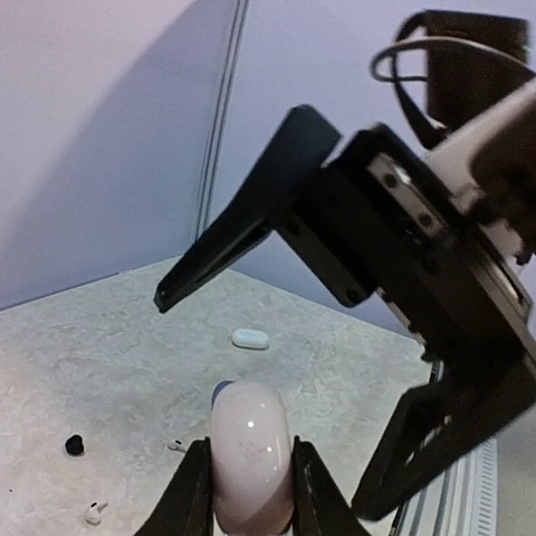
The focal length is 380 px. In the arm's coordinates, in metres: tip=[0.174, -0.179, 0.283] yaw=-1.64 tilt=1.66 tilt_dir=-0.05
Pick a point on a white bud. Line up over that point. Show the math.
White bud: at (94, 513)
Where the gripper would land: (252, 459)
Offset right in the picture: about -0.099 m
Offset up in the picture: about 0.127 m (as if seen from straight overhead; perspective puts the point's pixel below the landing spot)
Picture right, in the arm's axes = (cos(yaw), sin(yaw)) = (cos(-1.64), sin(-1.64)) = (-0.069, -0.998)
Picture up, in the arm's axes = (-sin(yaw), cos(yaw)) = (0.998, -0.069)
Move = offset right * picture right + offset up * picture up = -0.099 * (-0.069, -0.998) + 0.127 * (0.998, -0.069) = (0.134, 0.090) m
Goal = tip + move = (0.174, -0.179) + (0.134, 0.090) = (0.308, -0.089) m
Length of the move = sqrt(0.134^2 + 0.090^2) = 0.161 m
Lined up before the move (within 0.02 m)? 0.161 >= 0.02, so no
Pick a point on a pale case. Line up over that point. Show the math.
Pale case: at (250, 441)
Where the gripper would land: (252, 459)
Offset right in the picture: about -0.004 m
Offset up in the picture: about -0.006 m (as if seen from straight overhead; perspective puts the point's pixel above the landing spot)
Picture right, in the arm's axes = (cos(yaw), sin(yaw)) = (cos(-1.64), sin(-1.64)) = (-0.069, -0.998)
Picture up, in the arm's axes = (-sin(yaw), cos(yaw)) = (0.998, -0.069)
Move = offset right * picture right + offset up * picture up = -0.004 * (-0.069, -0.998) + (-0.006) * (0.998, -0.069) = (-0.006, 0.004) m
Goal = tip + move = (0.174, -0.179) + (-0.006, 0.004) = (0.168, -0.175) m
Length of the move = sqrt((-0.006)^2 + 0.004^2) = 0.007 m
Lined up before the move (within 0.02 m)? 0.007 < 0.02, so yes
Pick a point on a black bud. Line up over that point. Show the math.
Black bud: at (74, 444)
Where the gripper would land: (252, 459)
Offset right in the picture: about -0.148 m
Offset up in the picture: about 0.208 m
Picture right, in the arm's axes = (cos(yaw), sin(yaw)) = (cos(-1.64), sin(-1.64)) = (-0.069, -0.998)
Picture up, in the arm's axes = (-sin(yaw), cos(yaw)) = (0.998, -0.069)
Move = offset right * picture right + offset up * picture up = -0.148 * (-0.069, -0.998) + 0.208 * (0.998, -0.069) = (0.218, 0.133) m
Goal = tip + move = (0.174, -0.179) + (0.218, 0.133) = (0.392, -0.046) m
Length of the move = sqrt(0.218^2 + 0.133^2) = 0.255 m
Lined up before the move (within 0.02 m)? 0.255 >= 0.02, so no
